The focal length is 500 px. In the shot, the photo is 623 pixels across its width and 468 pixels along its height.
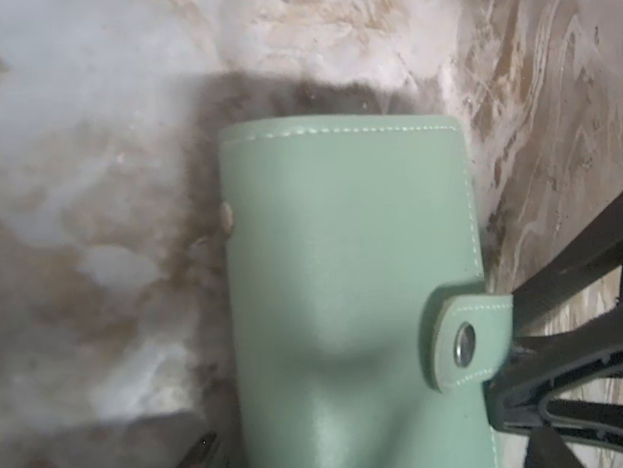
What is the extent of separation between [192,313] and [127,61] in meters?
0.04

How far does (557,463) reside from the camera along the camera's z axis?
82 millimetres

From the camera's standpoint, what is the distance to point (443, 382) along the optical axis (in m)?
0.12

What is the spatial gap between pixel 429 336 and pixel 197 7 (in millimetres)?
82

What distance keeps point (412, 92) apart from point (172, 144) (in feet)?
0.24

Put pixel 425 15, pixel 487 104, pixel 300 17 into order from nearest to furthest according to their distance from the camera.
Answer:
pixel 300 17
pixel 425 15
pixel 487 104

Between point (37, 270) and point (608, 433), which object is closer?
point (37, 270)

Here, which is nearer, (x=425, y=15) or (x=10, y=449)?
(x=10, y=449)

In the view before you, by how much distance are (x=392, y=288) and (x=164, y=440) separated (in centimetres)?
5.0

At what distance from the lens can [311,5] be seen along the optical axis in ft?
0.39

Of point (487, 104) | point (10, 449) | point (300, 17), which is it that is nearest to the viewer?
point (10, 449)

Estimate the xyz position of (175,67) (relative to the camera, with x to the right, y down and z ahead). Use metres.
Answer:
(-0.026, -0.030, 0.099)

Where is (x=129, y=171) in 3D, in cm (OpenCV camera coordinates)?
(-3.2, -1.1, 9.5)

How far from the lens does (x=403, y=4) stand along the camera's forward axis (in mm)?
139

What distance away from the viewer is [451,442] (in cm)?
11.9

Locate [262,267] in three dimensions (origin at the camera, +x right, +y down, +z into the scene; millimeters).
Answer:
(-8, 5, 92)

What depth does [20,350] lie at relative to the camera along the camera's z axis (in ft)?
0.28

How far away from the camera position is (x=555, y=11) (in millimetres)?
199

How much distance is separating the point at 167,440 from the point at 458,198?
0.08 meters

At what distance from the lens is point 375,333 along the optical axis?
0.10 meters

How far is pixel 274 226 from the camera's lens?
91 millimetres

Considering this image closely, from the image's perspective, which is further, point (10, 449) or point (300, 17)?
point (300, 17)

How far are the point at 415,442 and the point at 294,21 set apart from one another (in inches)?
3.63
